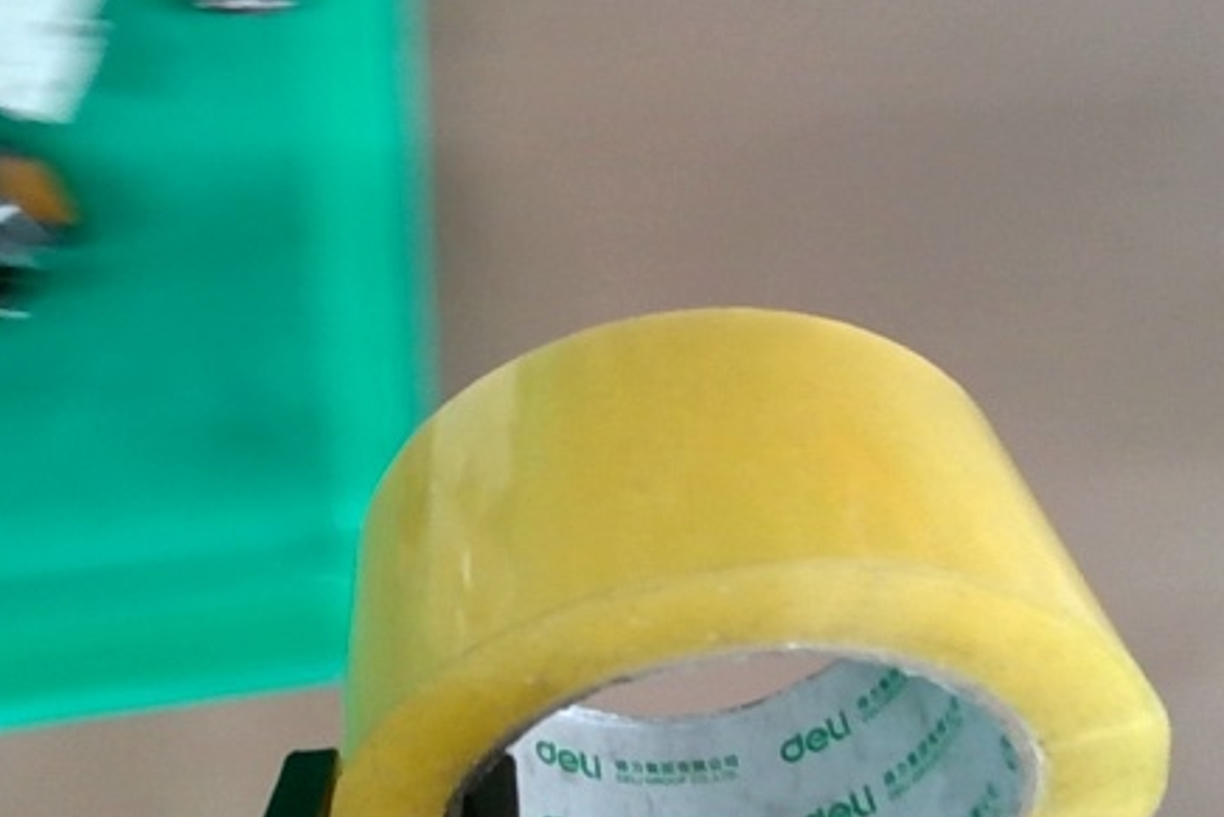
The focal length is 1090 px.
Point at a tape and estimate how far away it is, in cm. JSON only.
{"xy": [689, 487], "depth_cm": 11.8}
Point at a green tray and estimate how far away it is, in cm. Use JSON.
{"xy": [82, 515], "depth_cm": 38.0}
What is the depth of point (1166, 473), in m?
0.48
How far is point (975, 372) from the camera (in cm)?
42.2
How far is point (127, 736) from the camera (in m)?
0.45
